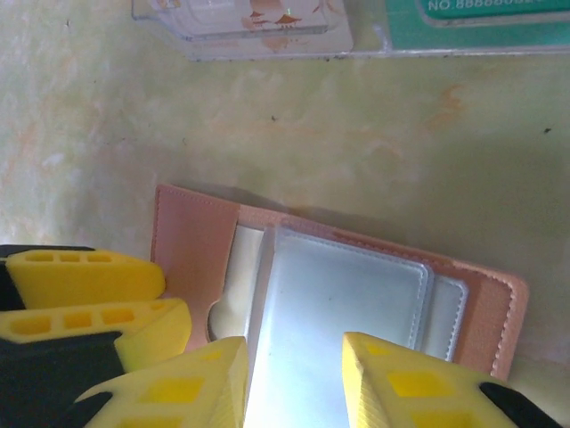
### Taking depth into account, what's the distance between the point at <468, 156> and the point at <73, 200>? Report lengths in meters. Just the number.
0.232

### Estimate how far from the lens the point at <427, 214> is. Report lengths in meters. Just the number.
0.111

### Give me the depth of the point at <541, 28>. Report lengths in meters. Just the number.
0.088

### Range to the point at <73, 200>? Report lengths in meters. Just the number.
0.227

